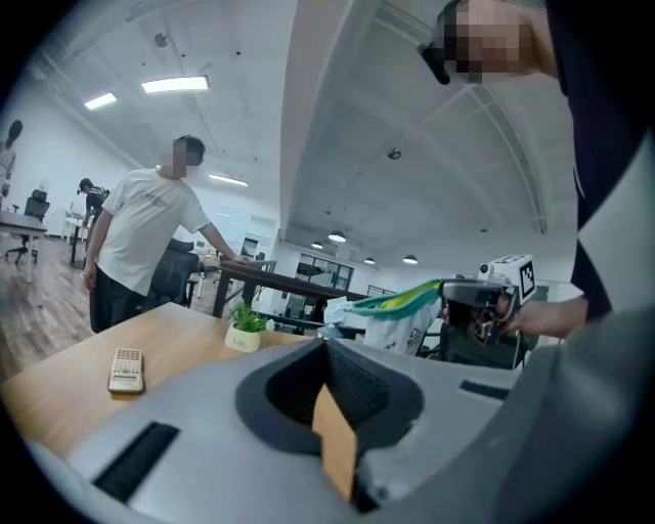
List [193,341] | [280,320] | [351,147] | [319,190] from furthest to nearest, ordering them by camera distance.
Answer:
[319,190] → [351,147] → [280,320] → [193,341]

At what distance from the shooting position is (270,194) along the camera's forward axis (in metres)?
5.05

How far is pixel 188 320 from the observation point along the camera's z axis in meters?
0.49

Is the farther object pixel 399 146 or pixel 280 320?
pixel 399 146

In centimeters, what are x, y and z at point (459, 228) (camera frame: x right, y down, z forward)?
(395.2, -95.4, 363.2)

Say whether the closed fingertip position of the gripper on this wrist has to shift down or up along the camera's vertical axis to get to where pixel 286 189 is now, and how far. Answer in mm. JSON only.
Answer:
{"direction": "up", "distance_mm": 1152}

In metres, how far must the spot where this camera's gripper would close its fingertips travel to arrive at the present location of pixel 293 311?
8.18

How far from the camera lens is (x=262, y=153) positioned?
3324 mm

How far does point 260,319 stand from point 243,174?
220.24 inches

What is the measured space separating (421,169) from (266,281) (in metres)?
3.33

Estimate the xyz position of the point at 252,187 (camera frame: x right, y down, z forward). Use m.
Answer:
(-2.591, -2.626, 4.898)

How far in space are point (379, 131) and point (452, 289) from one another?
2921 mm

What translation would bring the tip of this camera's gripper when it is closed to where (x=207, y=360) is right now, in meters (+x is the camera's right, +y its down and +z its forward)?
(-0.346, 0.235, 0.222)

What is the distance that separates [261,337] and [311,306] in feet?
25.00

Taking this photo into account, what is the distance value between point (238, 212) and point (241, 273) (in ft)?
16.36

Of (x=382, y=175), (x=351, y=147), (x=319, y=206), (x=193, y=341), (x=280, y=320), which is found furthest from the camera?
(x=319, y=206)

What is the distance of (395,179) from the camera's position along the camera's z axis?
2.96 metres

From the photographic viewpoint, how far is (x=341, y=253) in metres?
7.50

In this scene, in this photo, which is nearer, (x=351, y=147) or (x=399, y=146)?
(x=399, y=146)

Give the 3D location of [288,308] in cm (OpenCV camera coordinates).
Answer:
(-186.6, 242.5, 751.3)

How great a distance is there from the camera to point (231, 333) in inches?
17.53

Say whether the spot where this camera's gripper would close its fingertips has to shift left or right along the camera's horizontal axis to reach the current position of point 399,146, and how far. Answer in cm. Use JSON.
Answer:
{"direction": "right", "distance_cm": 129.3}

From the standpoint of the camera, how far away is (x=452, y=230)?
3829 mm

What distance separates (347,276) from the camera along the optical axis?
25.860 ft

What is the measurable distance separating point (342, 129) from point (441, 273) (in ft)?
20.60

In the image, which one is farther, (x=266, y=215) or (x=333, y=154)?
(x=266, y=215)

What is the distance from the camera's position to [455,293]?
0.17 m
